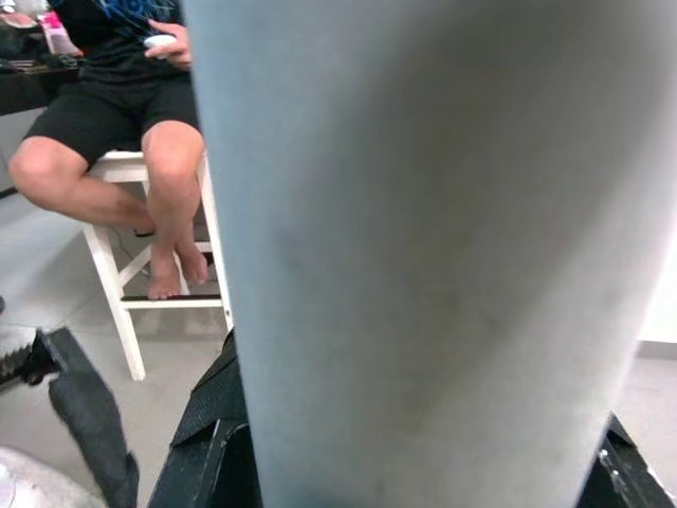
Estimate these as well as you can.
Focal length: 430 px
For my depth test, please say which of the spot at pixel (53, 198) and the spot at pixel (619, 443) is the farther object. spot at pixel (53, 198)
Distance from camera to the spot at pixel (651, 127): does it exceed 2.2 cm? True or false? True
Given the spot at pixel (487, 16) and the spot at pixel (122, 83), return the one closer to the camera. spot at pixel (487, 16)
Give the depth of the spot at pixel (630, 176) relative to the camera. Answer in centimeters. 4.2
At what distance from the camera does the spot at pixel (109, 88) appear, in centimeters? 95.8
